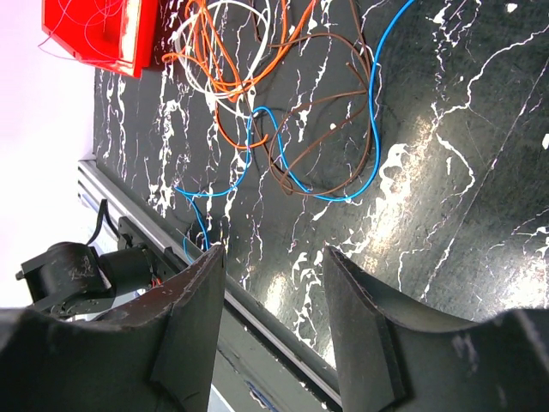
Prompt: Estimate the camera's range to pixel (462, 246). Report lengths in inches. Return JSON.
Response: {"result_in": 8.4}

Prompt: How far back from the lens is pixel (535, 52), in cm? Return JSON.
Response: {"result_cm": 17.5}

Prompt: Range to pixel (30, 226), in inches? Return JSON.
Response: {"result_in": 25.8}

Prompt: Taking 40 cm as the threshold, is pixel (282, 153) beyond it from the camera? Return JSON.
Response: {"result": false}

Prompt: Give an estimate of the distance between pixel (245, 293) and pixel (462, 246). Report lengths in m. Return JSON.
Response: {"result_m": 0.232}

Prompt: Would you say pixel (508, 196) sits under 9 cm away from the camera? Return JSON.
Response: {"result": false}

